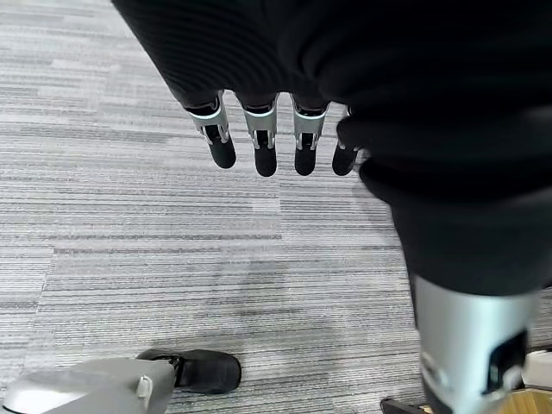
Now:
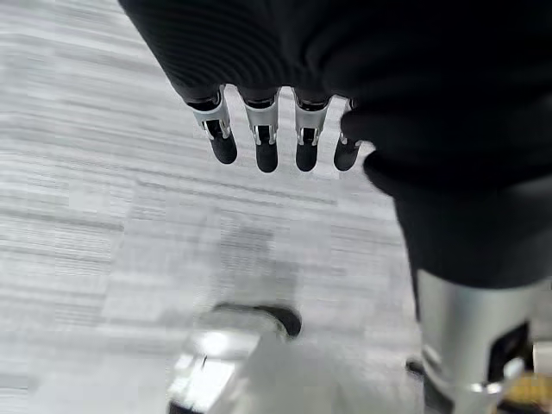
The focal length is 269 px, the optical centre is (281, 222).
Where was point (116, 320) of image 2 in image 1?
hidden
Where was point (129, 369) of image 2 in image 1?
out of view
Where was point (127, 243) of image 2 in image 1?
[73, 302]
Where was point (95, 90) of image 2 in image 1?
[39, 146]
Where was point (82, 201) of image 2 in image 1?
[22, 261]
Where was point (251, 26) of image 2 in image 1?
on the gripper
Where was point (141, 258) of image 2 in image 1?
[89, 317]
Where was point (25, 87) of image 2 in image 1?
out of view
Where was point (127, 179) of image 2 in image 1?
[73, 232]
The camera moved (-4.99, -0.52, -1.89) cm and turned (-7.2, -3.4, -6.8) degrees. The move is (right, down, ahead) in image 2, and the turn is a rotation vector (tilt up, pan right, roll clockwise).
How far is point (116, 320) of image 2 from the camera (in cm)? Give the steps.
Match in image 1: hidden, so can't triangulate
Estimated depth ≈ 53.1 cm
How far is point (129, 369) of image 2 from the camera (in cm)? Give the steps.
Match in image 1: out of view, so can't triangulate
Estimated depth ≈ 51.5 cm
